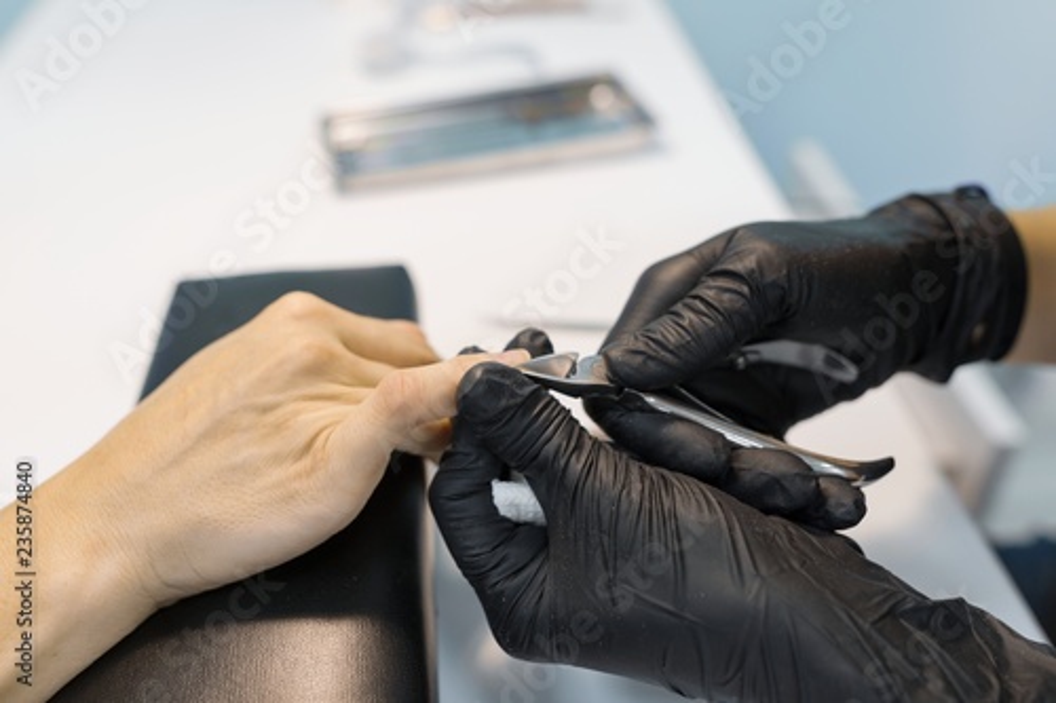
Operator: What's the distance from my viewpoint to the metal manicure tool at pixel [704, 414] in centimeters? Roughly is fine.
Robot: 45 cm.
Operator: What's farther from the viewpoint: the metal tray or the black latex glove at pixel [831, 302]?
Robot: The metal tray.
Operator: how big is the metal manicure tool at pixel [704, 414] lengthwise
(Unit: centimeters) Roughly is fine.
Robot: 14 cm.
